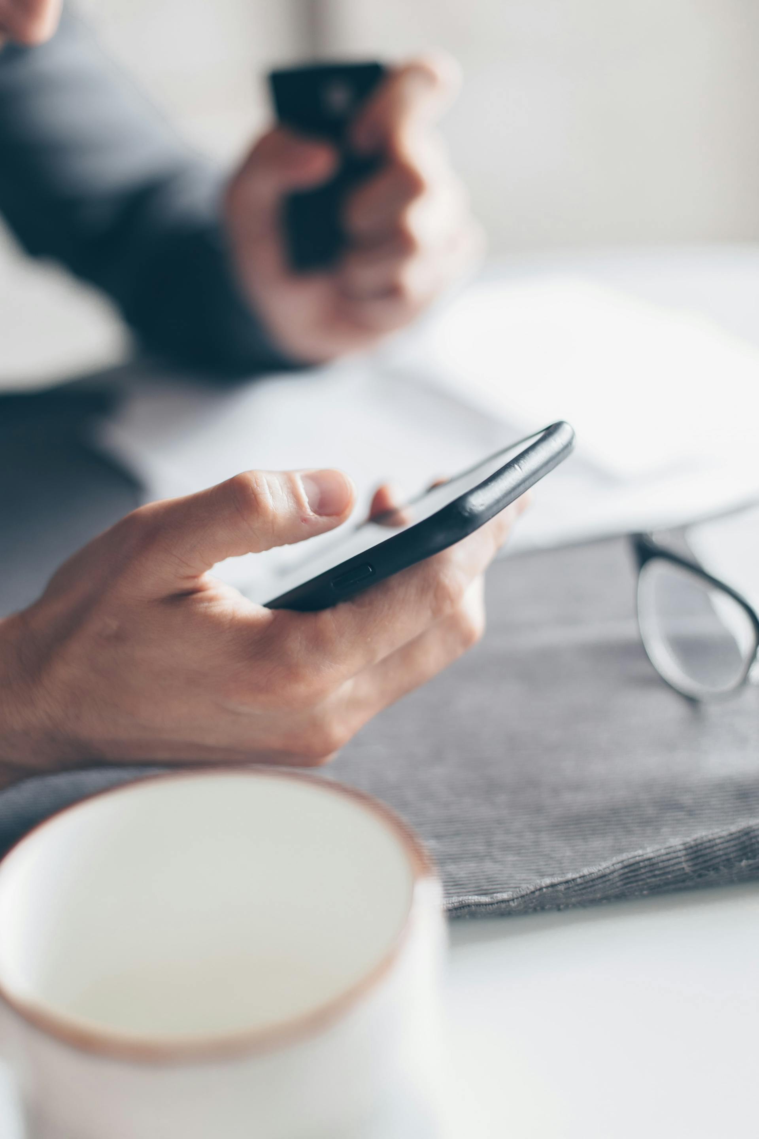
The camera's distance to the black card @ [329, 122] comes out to 59.0 centimeters.
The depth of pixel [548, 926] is 30.7 centimeters.
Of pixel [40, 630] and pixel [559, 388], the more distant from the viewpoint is pixel [559, 388].
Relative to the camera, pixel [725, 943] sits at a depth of 30.2 centimeters.
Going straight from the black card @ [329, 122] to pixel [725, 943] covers 39.9 centimeters.
